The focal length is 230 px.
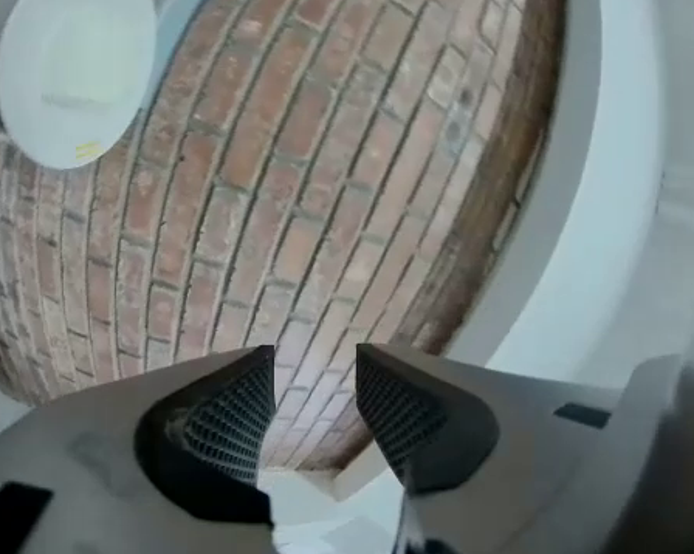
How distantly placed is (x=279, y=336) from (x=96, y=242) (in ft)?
1.152

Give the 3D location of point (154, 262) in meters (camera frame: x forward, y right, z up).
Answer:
(0.288, -0.292, 0.012)

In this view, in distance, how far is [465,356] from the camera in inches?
19.47

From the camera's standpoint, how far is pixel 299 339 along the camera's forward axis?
0.442 m

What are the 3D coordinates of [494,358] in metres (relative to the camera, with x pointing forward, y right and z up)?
(0.441, 0.295, -0.169)

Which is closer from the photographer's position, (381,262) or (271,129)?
(271,129)

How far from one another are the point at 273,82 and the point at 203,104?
0.099 meters

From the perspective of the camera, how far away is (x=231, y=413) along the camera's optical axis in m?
0.073

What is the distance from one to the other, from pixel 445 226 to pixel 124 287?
57.7 centimetres

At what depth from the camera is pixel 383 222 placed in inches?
15.05

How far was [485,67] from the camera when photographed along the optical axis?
0.306 meters

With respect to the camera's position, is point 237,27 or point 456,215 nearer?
point 237,27

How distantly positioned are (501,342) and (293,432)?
21.73 inches

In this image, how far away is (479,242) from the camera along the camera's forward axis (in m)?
0.478

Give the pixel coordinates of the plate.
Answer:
(75,53)

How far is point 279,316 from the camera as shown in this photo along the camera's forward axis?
403mm

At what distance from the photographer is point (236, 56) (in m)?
0.197
